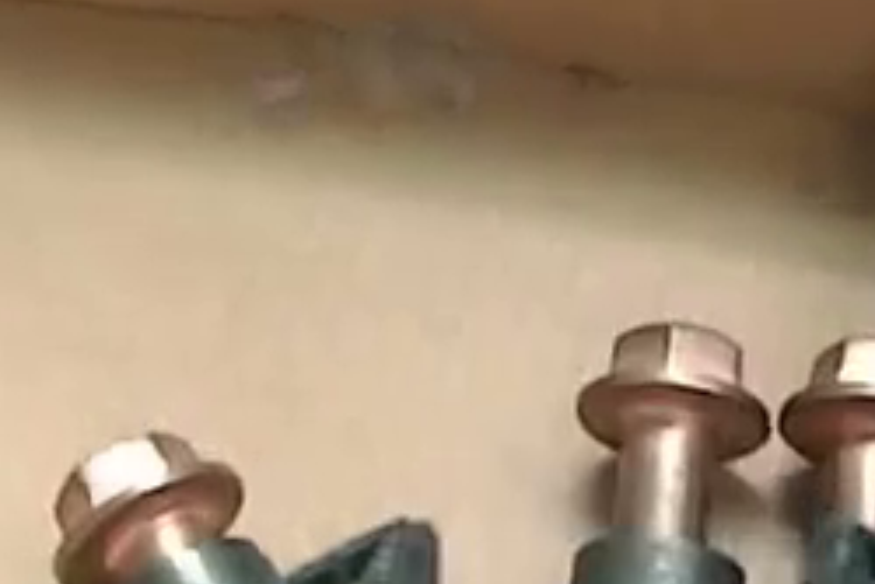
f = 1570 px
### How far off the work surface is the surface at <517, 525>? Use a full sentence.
Measured up from the work surface, the surface at <517, 525> is at 0.0 cm.

